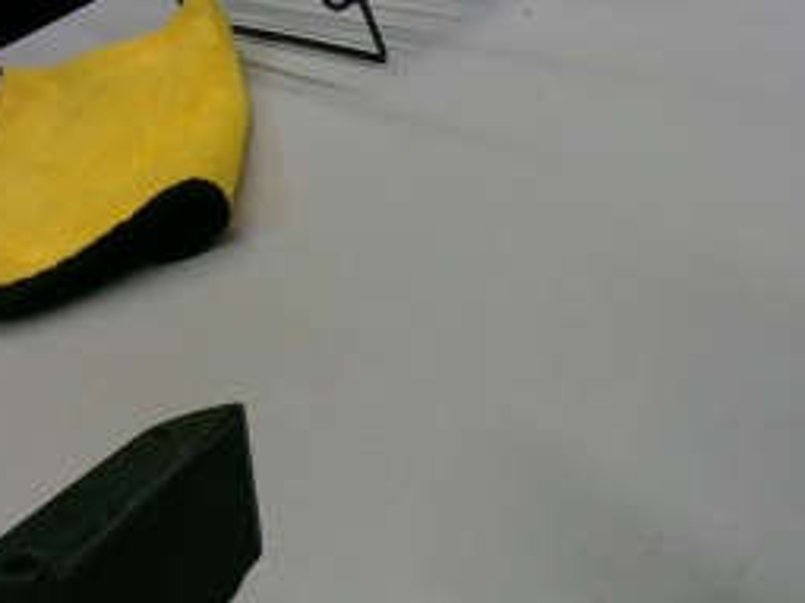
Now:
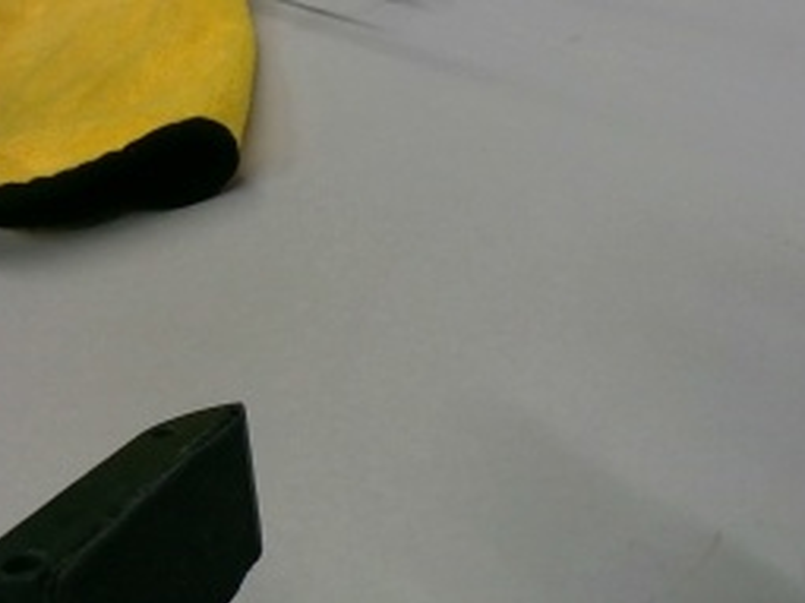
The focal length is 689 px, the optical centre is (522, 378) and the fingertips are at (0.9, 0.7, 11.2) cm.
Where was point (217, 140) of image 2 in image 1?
[210, 198]
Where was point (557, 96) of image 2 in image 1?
[528, 150]
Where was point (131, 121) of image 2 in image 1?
[134, 187]
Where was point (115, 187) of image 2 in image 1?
[123, 251]
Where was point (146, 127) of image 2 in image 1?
[149, 193]
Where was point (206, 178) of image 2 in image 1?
[203, 233]
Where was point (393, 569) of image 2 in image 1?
[371, 579]
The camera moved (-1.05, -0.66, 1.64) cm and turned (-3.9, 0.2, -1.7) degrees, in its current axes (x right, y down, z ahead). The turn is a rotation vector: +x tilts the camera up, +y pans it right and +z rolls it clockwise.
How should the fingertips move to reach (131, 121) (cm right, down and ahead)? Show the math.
Match in image 1: (134, 187)
Lens distortion: small
Corrected for the turn = (134, 187) rotated by (3.9, -0.2, 1.7) degrees = (129, 123)
Parallax in x = 129 − 131 = -2 px, too small to triangulate
Estimated depth ≈ 26.4 cm
Right of the camera ≈ -15.2 cm
Down from the camera ≈ -10.0 cm
From the fingertips = (right, down, depth) − fingertips = (-15.2, -10.0, 26.4) − (0.9, 0.7, 11.2) = (-16.1, -10.7, 15.2) cm
Is that point where the fingertips would close? no
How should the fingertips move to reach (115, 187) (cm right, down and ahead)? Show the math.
Match in image 1: (123, 251)
Lens distortion: small
Corrected for the turn = (123, 251) rotated by (3.9, -0.2, 1.7) degrees = (118, 189)
Parallax in x = 118 − 115 = 3 px, too small to triangulate
Estimated depth ≈ 24.7 cm
Right of the camera ≈ -14.8 cm
Down from the camera ≈ -6.9 cm
From the fingertips = (right, down, depth) − fingertips = (-14.8, -6.9, 24.7) − (0.9, 0.7, 11.2) = (-15.7, -7.6, 13.5) cm
Is that point where the fingertips would close? no
